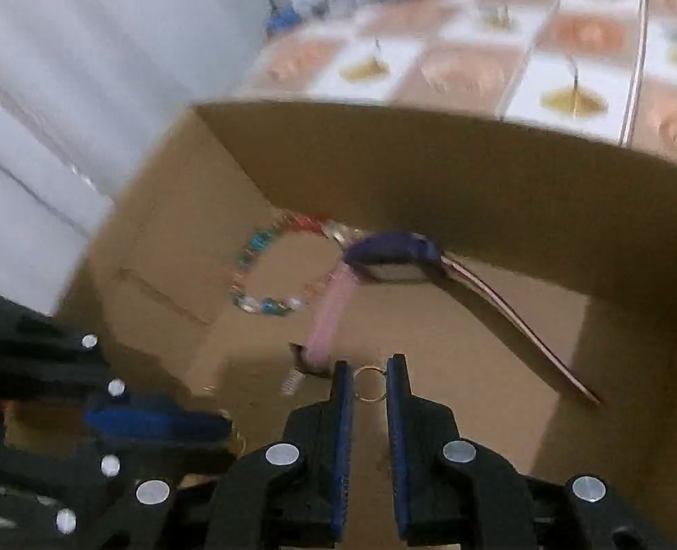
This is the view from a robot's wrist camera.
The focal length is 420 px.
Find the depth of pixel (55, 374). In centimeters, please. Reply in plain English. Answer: From the lens, pixel (55, 374) is about 14.0 cm away.
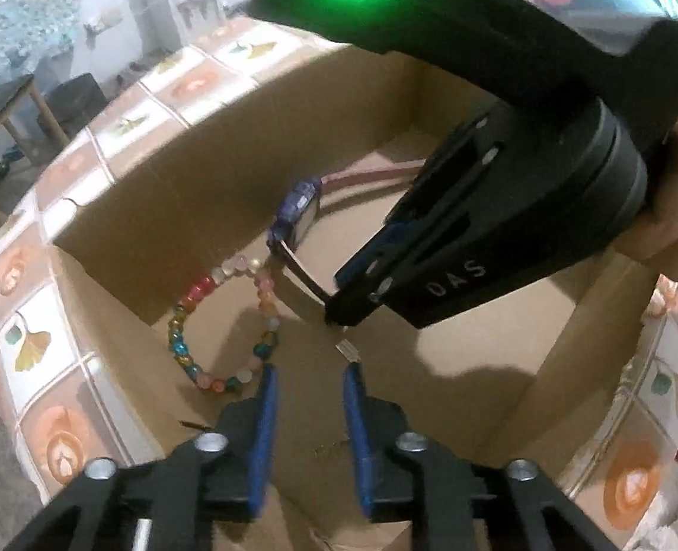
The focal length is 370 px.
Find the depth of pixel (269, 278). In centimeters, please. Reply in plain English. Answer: From the lens, pixel (269, 278) is about 23.8 cm away.
